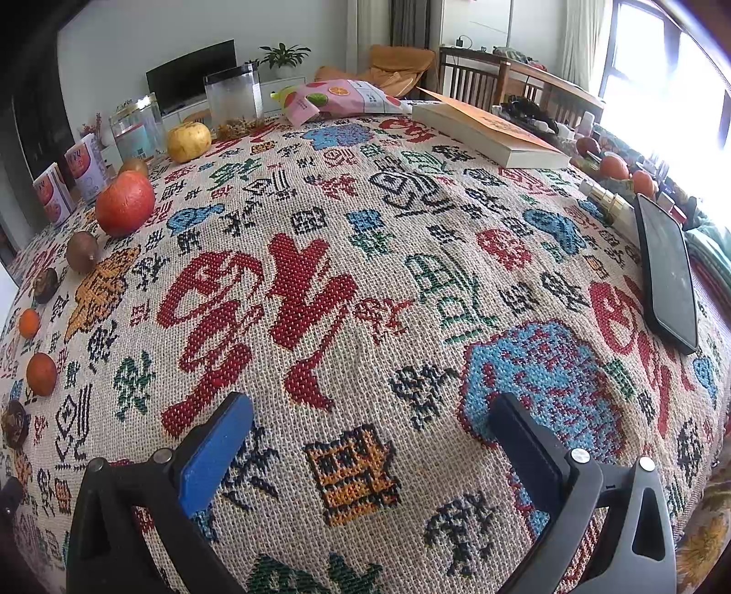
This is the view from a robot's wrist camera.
<question>What's the z-distance of point column 210, row 198 from the camera?</question>
<answer>approx. 21.2cm</answer>
<question>Tell me how far into the scene point column 430, row 510 sits, measured from the camera.</question>
<answer>approx. 8.4cm</answer>
<question>which of point column 217, row 256 and point column 357, row 331 does the camera see from farther away</question>
<answer>point column 217, row 256</answer>
